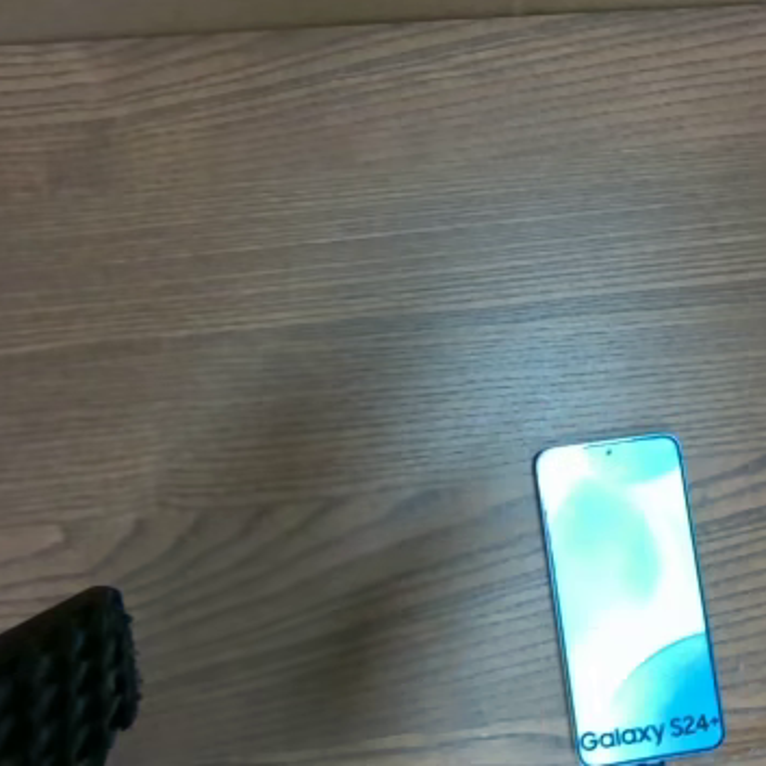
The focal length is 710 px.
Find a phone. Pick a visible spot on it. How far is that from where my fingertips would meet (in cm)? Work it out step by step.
Where the fingertips would meet: at (466, 626), depth ≈ 9.5 cm
Phone: at (613, 482), depth ≈ 35.7 cm
Ahead = object depth − fingertip depth = 35.7 − 9.5 = 26.2 cm
Right of the fingertips ≈ 7.2 cm
Down from the fingertips ≈ 2.0 cm
Straight-line distance = √(ahead² + right² + down²) = √(26.2² + 7.2² + 2.0²) = 27.2 cm
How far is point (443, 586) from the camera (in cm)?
35.5
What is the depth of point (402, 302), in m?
0.370
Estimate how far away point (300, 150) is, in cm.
37.5
